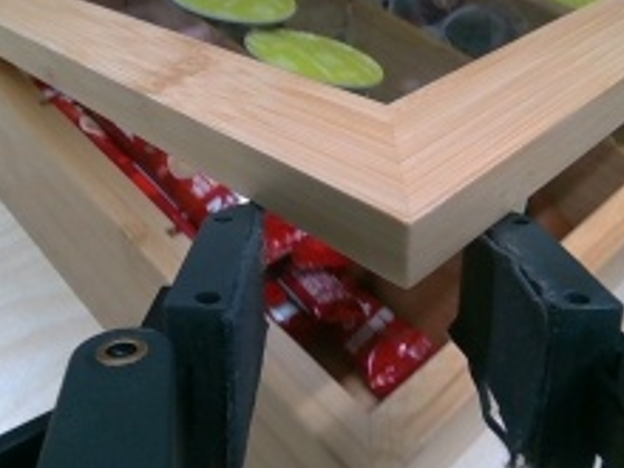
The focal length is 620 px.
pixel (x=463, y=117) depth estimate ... 0.098 m
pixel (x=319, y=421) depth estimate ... 0.126 m
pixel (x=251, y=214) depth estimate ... 0.096 m
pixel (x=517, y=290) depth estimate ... 0.080 m
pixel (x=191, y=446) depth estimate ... 0.077 m
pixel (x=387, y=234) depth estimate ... 0.082 m
